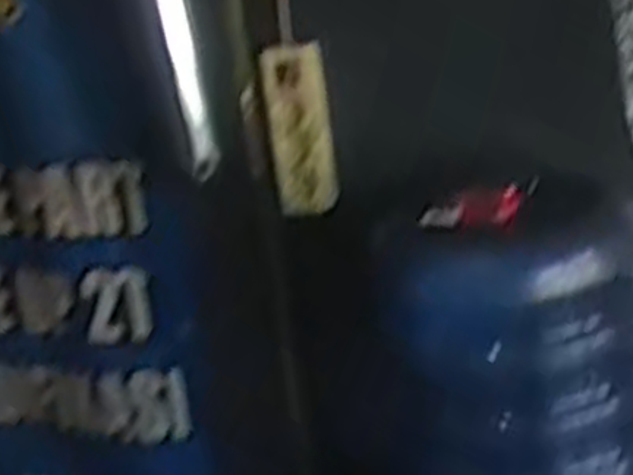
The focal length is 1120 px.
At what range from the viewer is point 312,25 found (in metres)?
1.204

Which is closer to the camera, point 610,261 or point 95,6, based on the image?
point 610,261

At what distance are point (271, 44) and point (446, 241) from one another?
0.306 m

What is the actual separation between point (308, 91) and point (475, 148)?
0.192 metres

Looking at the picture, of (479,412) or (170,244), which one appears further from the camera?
(170,244)

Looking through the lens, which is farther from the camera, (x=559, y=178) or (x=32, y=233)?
(x=32, y=233)

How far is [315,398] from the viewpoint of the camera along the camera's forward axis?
1.345 m

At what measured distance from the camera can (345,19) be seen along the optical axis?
3.941ft

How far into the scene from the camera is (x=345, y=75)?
123.0 cm

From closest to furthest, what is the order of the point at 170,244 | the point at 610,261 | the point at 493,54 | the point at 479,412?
1. the point at 610,261
2. the point at 479,412
3. the point at 493,54
4. the point at 170,244

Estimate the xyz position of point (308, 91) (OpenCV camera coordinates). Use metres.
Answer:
(-0.008, -0.158, 1.211)

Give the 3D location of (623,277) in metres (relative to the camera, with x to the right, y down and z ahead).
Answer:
(0.275, 0.036, 0.986)

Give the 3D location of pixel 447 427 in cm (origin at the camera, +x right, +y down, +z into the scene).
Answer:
(13.2, 19.1, 111.8)

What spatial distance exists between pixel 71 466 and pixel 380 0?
2.407ft

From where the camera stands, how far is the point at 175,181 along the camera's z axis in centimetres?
131.2

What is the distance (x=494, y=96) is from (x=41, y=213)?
0.582 metres

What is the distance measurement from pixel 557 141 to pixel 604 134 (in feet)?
0.171

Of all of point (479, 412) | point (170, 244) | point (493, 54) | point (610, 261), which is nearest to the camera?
point (610, 261)

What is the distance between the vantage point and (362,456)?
1.383 m

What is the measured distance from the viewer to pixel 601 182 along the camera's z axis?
1.188m

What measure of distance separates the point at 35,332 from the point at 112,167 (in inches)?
10.79

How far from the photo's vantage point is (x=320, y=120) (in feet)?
4.007

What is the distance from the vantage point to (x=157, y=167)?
1.318 m
